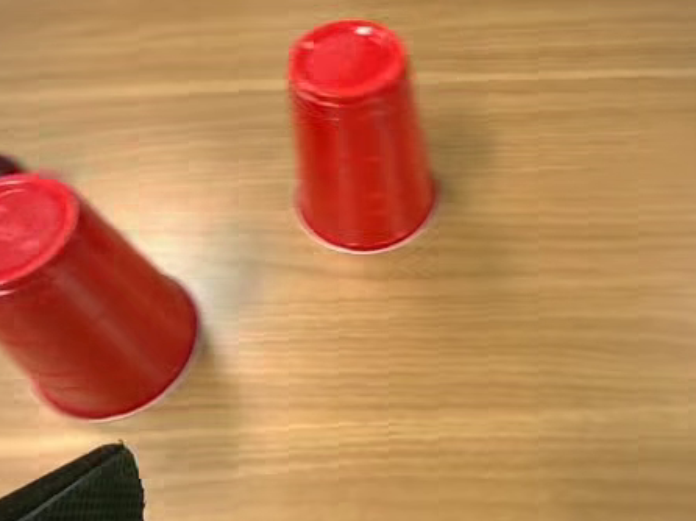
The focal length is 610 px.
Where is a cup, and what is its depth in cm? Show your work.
Location: (100, 328)
Opposite edges: (9, 353), (116, 232)
Span in pixels = √((116 - 9)² + (353 - 232)²) = 162 px
Real span ≈ 7.2 cm
Distance = focal length · real span / span in pixels = 610 · 7.2 / 162 = 27.1 cm
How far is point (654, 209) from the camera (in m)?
0.40
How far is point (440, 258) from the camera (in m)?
0.38
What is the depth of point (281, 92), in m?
0.47
